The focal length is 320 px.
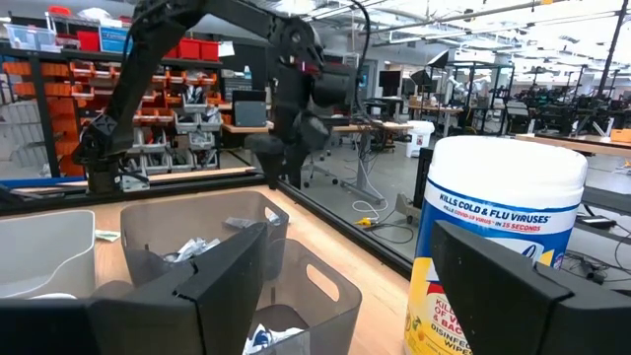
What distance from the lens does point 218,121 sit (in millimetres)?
2179

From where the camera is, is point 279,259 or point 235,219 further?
point 235,219

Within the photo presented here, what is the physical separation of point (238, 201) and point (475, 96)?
500.5 cm

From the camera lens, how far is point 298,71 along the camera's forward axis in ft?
1.673

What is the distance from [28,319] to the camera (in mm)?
35

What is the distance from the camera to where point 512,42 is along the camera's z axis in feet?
15.649

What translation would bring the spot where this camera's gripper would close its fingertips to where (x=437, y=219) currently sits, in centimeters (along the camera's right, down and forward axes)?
(8.2, 1.3, 13.6)

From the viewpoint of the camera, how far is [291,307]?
37.3 centimetres

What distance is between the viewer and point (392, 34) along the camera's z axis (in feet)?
15.896

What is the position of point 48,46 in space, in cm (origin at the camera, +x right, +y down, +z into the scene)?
(-175.8, -86.7, 206.4)

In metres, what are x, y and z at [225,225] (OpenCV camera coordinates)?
(-0.137, 0.069, 0.474)

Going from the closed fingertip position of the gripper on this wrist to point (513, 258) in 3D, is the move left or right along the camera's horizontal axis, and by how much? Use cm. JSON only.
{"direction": "right", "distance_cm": 3.6}

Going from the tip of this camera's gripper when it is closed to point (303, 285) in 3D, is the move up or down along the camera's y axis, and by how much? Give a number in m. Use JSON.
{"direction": "down", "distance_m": 0.103}

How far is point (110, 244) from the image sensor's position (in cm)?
47.5

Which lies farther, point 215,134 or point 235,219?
point 215,134

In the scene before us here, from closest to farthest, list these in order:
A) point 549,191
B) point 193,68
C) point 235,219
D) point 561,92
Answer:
point 549,191
point 235,219
point 193,68
point 561,92

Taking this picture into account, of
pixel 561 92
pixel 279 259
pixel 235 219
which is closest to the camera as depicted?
pixel 279 259

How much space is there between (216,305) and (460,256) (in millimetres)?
64

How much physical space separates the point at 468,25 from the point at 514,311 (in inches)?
223.71

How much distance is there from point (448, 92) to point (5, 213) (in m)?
4.922

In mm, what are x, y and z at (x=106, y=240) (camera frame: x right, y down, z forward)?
(-324, 94, 487)

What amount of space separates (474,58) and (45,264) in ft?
18.822

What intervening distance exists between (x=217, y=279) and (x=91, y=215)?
44.0 cm

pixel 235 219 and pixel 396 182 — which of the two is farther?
pixel 396 182

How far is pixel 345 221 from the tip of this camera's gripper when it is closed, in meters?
0.464

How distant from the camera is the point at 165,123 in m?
2.181

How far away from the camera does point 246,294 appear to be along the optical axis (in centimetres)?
8.5
